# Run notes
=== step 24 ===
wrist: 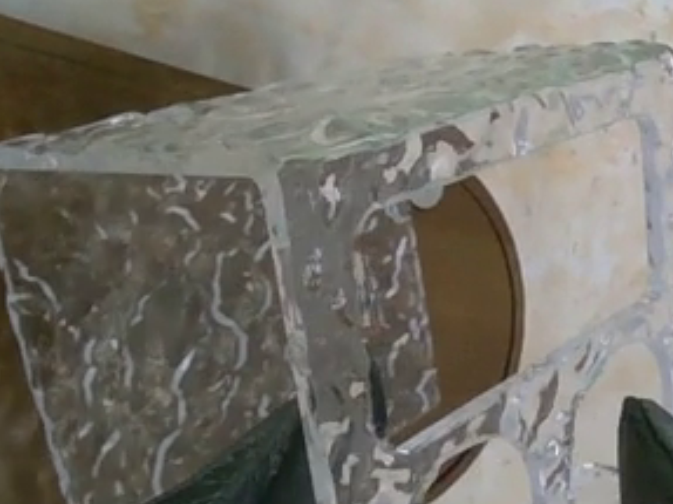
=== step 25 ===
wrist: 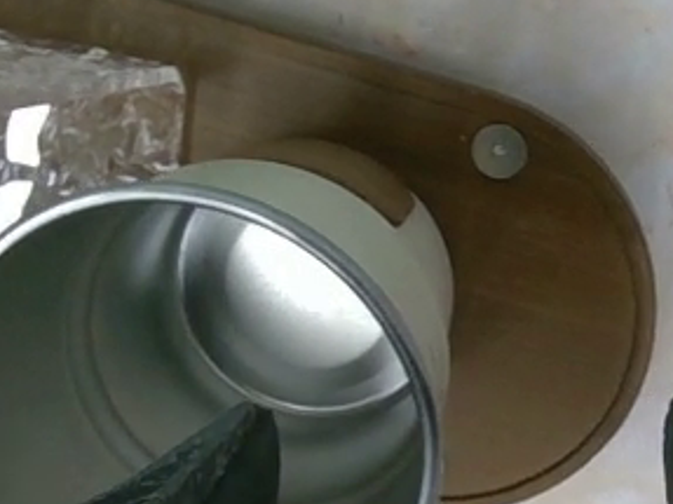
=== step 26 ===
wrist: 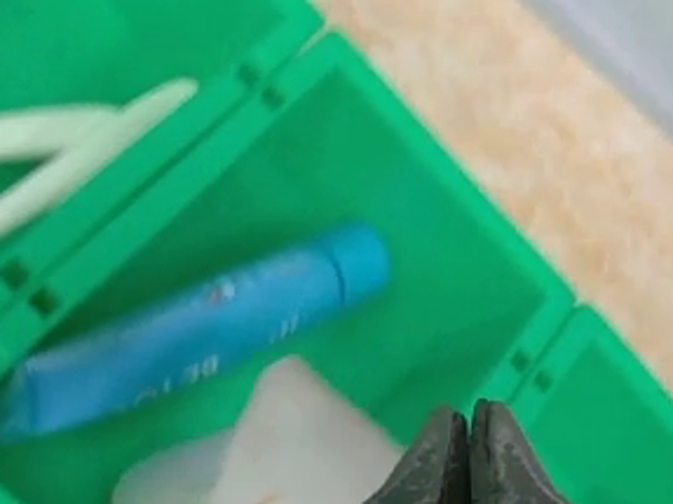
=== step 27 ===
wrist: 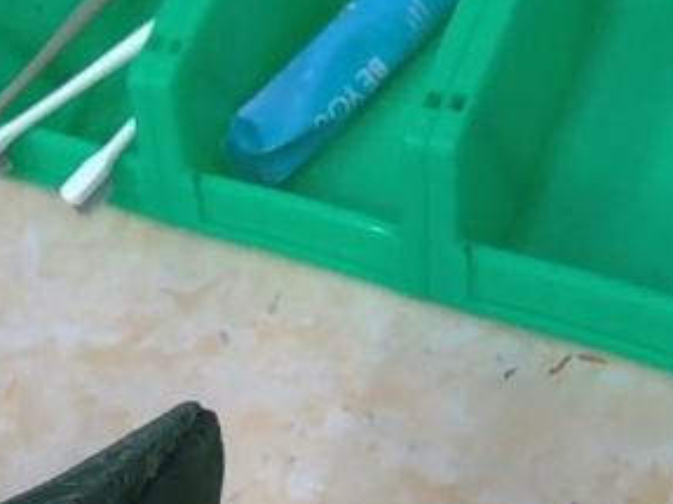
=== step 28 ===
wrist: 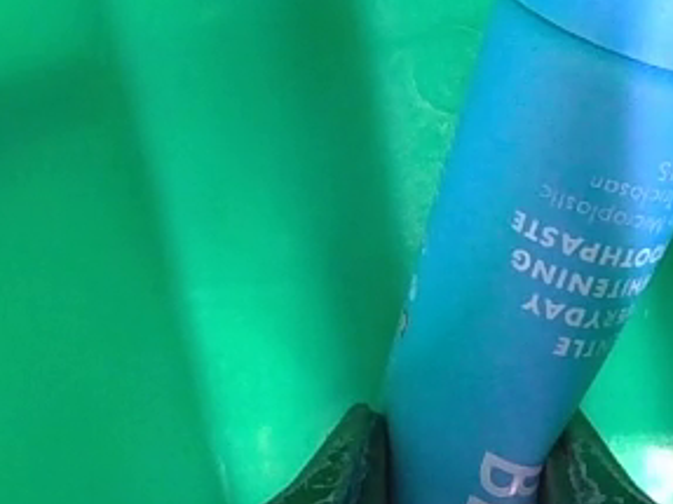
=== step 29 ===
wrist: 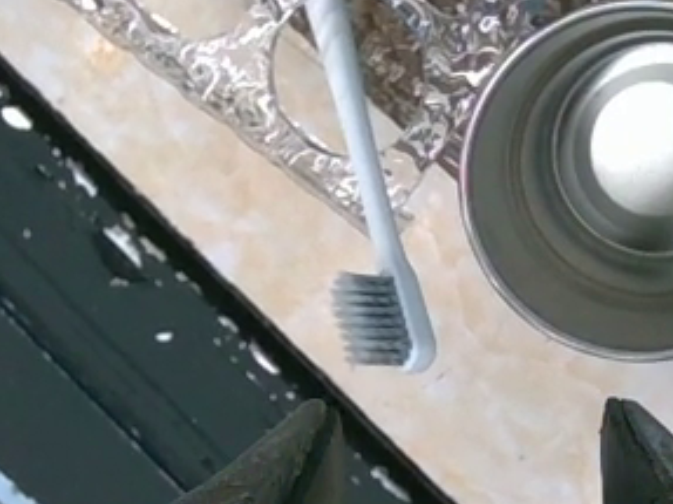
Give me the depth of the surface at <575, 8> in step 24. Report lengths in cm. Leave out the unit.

32.3

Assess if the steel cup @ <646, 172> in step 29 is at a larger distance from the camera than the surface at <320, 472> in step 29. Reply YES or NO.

YES.

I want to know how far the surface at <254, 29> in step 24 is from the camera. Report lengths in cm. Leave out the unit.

26.0

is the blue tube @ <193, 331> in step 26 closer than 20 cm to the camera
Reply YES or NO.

NO.

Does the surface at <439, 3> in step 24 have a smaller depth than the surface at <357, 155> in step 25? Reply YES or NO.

NO.

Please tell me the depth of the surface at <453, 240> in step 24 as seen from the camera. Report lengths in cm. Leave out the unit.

26.8

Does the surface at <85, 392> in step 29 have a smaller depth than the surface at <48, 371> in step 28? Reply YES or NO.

NO.

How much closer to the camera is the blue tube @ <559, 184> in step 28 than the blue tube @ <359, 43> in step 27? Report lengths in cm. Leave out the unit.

32.8

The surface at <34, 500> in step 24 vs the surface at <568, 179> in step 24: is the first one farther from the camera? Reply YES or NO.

NO.

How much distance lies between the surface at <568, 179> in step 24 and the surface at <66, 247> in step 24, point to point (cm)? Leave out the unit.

19.1

